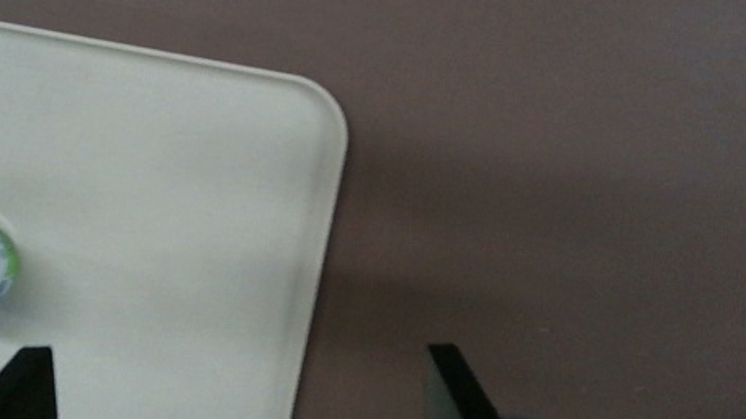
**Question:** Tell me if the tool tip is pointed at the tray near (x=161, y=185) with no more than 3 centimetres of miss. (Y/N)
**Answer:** N

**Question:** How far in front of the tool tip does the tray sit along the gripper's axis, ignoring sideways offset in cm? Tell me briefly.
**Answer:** Approximately 20.8 centimetres.

